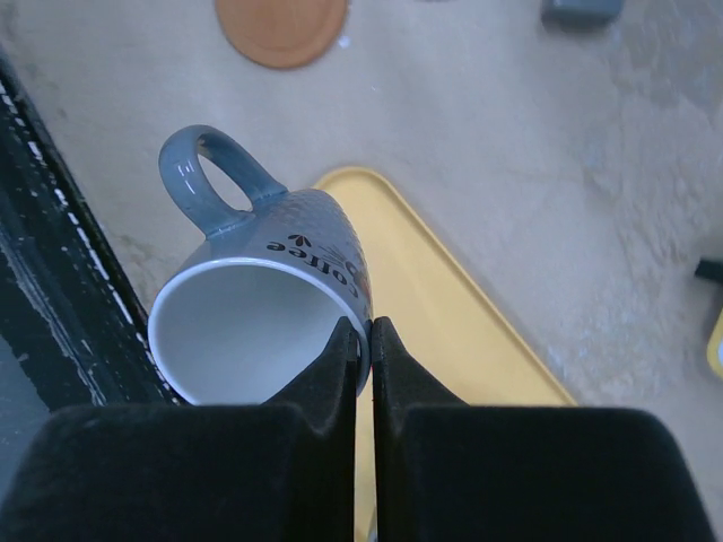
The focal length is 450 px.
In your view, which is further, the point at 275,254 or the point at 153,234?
the point at 153,234

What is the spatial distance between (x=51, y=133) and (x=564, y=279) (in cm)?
39.8

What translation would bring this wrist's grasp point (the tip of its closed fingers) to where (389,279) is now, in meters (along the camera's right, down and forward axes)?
(0.016, -0.014, 0.181)

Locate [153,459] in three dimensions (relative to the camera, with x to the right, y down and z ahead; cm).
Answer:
(-1.6, 1.3, 3.2)

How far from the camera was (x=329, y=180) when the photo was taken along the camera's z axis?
316mm

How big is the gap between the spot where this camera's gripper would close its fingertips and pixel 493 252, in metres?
0.196

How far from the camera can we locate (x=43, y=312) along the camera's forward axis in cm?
35.9

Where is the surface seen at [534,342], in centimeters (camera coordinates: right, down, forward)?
(12.5, 5.0, 33.3)

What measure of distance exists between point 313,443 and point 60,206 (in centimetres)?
38.6

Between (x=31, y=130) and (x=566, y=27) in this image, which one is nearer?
(x=566, y=27)

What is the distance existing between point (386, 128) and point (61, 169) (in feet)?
0.825

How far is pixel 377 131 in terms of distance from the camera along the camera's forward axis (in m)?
0.309

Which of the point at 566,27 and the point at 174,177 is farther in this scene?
the point at 566,27

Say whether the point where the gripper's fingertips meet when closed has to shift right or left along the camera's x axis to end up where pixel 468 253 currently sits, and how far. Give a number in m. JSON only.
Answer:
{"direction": "right", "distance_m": 0.073}

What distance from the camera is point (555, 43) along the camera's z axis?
28.5 cm

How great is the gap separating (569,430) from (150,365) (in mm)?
391

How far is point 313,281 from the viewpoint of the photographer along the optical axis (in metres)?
0.123

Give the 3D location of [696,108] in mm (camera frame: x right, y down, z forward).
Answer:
(214, -110, 286)

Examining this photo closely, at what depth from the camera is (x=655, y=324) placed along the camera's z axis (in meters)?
0.321

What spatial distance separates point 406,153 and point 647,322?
0.705ft

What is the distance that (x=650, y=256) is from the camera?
12.21 inches

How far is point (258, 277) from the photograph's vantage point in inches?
6.85

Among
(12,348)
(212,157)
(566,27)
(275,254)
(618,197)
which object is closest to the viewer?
(275,254)

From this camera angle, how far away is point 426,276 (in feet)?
1.072

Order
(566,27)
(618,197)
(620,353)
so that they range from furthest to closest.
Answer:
1. (620,353)
2. (618,197)
3. (566,27)

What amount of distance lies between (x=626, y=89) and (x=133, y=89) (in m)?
0.341

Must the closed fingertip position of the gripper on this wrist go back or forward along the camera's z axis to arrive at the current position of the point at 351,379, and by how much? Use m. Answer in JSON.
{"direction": "back", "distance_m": 0.056}
